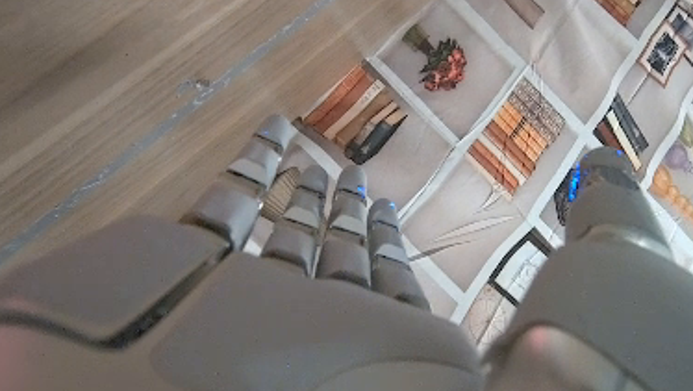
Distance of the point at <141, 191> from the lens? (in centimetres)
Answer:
approx. 37.7 centimetres
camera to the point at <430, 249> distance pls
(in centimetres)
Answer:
approx. 61.6 centimetres
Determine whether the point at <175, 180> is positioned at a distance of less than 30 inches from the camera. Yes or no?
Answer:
yes
